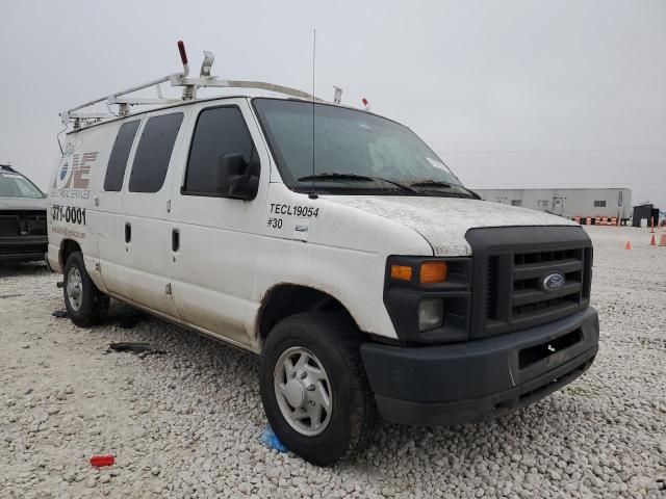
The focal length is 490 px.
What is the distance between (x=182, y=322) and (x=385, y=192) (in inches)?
75.8

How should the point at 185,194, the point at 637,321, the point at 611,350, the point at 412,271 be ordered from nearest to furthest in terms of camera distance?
1. the point at 412,271
2. the point at 185,194
3. the point at 611,350
4. the point at 637,321

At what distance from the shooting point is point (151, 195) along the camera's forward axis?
13.2ft

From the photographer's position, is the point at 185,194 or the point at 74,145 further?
the point at 74,145

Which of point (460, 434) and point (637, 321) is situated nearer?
point (460, 434)

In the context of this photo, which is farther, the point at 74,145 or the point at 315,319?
the point at 74,145

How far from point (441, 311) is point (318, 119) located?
1772mm

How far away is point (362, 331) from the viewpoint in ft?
8.20

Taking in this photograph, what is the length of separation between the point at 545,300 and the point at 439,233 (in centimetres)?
86

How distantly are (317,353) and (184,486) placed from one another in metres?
0.96

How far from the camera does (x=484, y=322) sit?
2395 millimetres

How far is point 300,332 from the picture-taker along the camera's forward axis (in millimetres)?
2713

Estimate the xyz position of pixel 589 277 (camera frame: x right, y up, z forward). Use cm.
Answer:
(163, -18, 315)

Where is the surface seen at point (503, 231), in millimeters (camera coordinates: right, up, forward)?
(885, 95, 2574)

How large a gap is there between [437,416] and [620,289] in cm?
731

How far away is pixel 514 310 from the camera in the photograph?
2.57 meters

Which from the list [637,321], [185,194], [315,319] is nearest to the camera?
[315,319]

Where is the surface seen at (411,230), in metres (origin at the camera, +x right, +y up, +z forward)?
(0.37, 0.09, 2.36)

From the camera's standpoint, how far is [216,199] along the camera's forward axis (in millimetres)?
3363

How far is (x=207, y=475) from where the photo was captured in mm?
2646

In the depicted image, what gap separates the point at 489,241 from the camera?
2428 mm

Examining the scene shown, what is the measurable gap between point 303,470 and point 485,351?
1195 millimetres

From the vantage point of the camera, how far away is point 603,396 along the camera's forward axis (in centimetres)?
377
